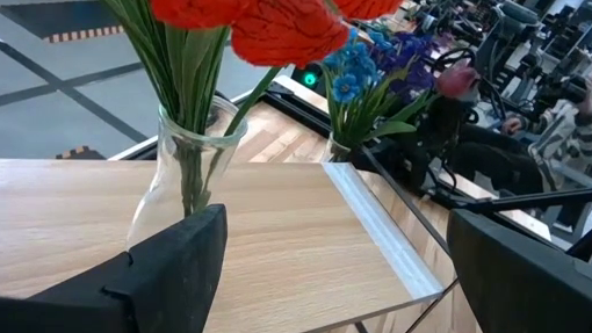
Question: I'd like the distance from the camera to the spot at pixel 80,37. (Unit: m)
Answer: 2.528 metres

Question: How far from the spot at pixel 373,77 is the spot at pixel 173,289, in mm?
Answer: 452 millimetres

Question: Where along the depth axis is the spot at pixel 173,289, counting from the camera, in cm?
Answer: 7.4 centimetres

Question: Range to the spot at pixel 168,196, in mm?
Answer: 216 millimetres

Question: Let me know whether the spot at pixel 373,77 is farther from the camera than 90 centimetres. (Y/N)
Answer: N

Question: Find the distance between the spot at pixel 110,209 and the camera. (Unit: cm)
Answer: 30.5 centimetres

